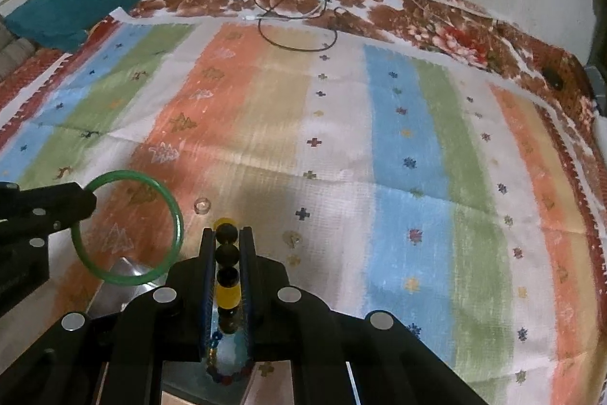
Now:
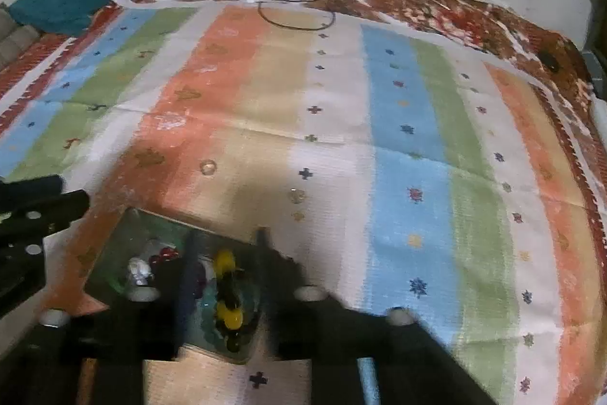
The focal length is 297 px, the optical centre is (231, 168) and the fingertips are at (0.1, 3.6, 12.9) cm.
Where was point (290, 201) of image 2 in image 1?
[285, 245]
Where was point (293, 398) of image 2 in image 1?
out of view
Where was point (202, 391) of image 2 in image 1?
out of view
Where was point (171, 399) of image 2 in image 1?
out of view
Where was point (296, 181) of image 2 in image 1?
[292, 222]
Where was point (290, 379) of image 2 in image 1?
out of view
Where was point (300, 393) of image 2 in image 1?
out of view
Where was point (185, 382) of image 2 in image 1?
out of view
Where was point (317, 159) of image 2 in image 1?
[315, 199]
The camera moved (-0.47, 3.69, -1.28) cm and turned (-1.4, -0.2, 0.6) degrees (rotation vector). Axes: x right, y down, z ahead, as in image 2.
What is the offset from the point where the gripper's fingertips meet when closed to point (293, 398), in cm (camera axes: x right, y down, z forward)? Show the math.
In image 1: out of view, so can't triangulate
Estimated depth ~ 18.9 cm
Right of the camera ~ 5.2 cm
Down from the camera ~ 19.3 cm
Offset = (right, down, depth) - fingertips = (5.2, 19.3, 18.9) - (0.1, 3.6, 12.9) = (5.1, 15.7, 6.0) cm
Between the fingers? no
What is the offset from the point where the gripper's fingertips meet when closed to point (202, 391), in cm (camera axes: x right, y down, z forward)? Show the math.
In image 1: out of view, so can't triangulate
Estimated depth ~ 19.9 cm
Right of the camera ~ -2.5 cm
Down from the camera ~ 18.9 cm
Offset = (right, down, depth) - fingertips = (-2.5, 18.9, 19.9) - (0.1, 3.6, 12.9) = (-2.6, 15.3, 7.0) cm
Between the fingers? no
